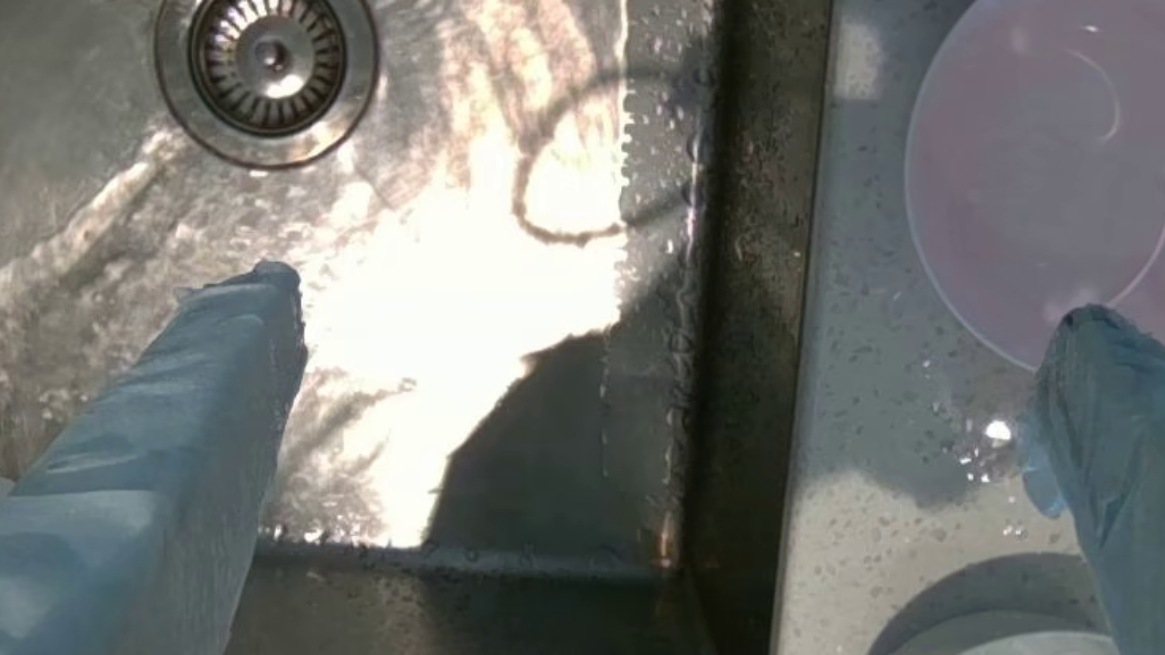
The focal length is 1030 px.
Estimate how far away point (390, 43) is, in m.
0.53
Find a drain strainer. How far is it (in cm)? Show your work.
Pixel: (265, 30)
Opposite edges: (157, 59), (374, 44)
Apparent span = √((374 - 157)² + (59 - 44)²) = 218 px
True span ≈ 11.5 cm
Distance = focal length · true span / apparent span = 1030 · 11.5 / 218 = 54.3 cm
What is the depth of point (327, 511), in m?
0.56
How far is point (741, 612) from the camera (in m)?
0.40
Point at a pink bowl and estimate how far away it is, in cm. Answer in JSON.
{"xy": [1132, 160], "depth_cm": 31.1}
